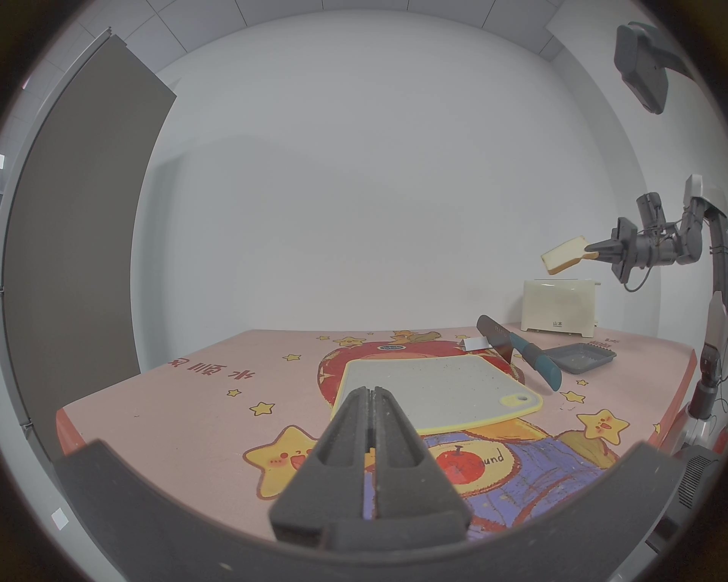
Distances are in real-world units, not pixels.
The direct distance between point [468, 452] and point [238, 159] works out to 1002mm.
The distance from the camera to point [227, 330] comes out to 613mm.
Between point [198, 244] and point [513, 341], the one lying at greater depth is point [198, 244].
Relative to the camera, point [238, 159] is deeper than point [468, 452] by 481mm.
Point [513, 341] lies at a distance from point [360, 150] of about 720mm.
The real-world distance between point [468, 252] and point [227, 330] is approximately 886mm.
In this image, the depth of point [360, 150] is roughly 611mm.
